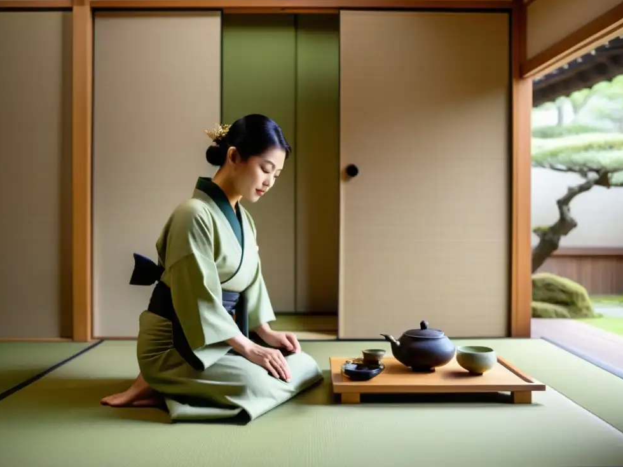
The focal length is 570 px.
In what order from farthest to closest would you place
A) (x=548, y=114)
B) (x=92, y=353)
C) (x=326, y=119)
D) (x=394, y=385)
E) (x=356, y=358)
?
(x=548, y=114), (x=326, y=119), (x=92, y=353), (x=356, y=358), (x=394, y=385)

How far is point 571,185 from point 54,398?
19.2 feet

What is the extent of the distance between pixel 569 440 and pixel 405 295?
6.15ft

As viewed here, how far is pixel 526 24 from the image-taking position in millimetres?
3636

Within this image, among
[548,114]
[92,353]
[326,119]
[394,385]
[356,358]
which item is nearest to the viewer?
[394,385]

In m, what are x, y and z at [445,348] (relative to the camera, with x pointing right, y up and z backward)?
(0.55, -0.47, -2.34)

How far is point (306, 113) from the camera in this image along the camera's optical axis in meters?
4.84

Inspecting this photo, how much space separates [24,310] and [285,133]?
2.42 meters

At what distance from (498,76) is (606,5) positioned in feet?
3.23

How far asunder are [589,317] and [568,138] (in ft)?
7.39

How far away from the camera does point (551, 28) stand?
332cm

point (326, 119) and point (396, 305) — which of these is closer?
point (396, 305)

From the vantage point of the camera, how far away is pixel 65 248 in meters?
3.66

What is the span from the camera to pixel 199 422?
6.58 feet

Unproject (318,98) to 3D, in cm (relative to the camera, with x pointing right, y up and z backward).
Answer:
(6, 115, -485)

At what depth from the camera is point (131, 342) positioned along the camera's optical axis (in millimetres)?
3522

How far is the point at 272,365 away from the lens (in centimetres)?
215

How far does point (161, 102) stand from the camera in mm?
3643

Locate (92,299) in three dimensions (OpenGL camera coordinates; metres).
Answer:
(-1.40, -0.42, -3.66)

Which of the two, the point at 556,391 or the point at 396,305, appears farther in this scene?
the point at 396,305

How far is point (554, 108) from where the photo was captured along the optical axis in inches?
276

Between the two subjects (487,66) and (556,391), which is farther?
(487,66)

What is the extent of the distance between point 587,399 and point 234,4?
295cm
